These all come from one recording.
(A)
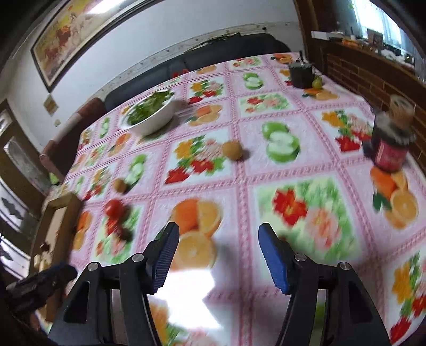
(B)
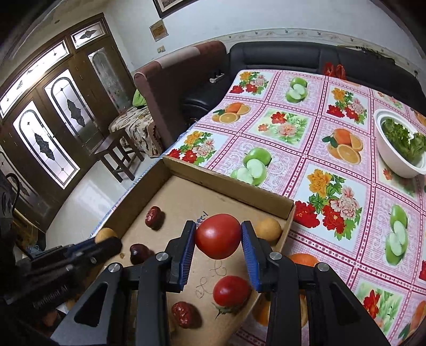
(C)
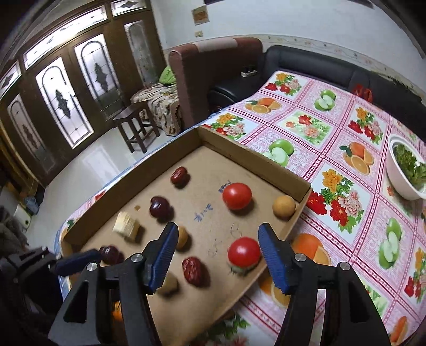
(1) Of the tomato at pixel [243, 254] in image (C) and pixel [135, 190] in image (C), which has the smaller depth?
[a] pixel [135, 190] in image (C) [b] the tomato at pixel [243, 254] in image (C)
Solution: b
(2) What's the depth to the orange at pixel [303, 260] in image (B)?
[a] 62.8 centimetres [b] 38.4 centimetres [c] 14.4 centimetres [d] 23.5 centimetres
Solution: c
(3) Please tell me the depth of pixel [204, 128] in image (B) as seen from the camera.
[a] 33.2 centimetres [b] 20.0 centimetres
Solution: a
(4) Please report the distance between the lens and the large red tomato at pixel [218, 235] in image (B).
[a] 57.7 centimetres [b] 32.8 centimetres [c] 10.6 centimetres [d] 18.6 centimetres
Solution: c
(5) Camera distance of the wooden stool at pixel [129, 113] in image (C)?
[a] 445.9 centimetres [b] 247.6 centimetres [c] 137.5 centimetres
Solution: c
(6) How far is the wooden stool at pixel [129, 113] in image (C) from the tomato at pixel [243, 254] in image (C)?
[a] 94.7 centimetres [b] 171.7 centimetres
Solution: b
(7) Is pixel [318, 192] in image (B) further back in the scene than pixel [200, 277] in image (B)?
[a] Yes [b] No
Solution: a
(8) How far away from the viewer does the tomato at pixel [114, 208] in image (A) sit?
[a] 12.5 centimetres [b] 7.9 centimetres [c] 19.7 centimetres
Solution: c
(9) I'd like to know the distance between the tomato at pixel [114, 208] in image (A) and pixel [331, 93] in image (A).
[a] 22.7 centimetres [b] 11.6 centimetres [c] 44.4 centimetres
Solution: c
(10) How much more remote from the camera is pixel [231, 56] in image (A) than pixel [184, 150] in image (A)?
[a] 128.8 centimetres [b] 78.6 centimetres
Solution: b
